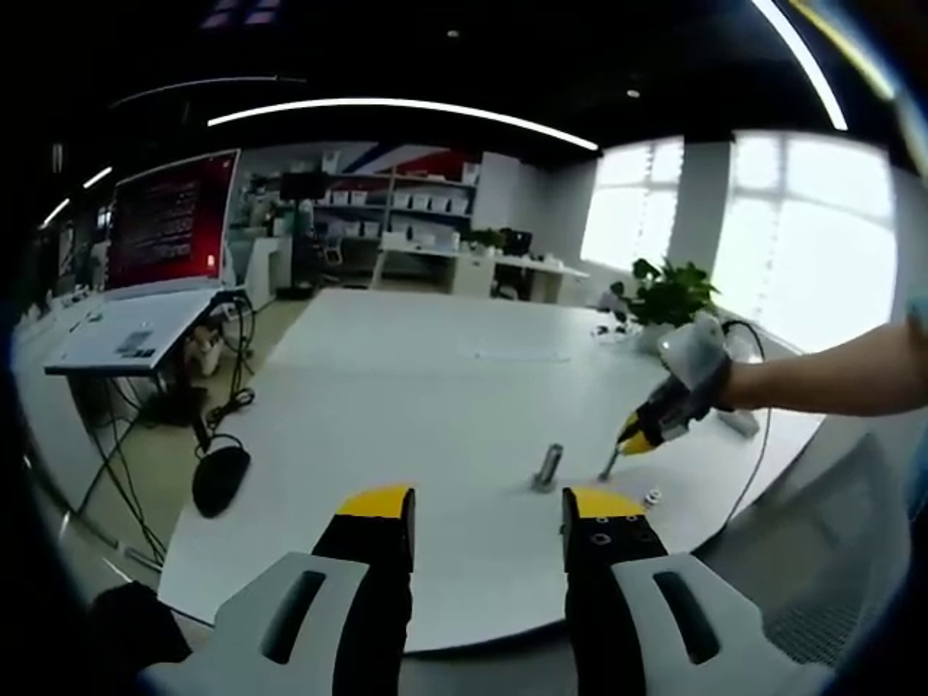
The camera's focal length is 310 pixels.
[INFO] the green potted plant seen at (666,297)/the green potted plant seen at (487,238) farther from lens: green potted plant seen at (487,238)
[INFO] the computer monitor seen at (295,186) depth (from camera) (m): 2.97
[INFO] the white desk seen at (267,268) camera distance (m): 2.95
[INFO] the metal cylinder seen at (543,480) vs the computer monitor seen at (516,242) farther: computer monitor
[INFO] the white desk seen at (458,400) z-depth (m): 0.55
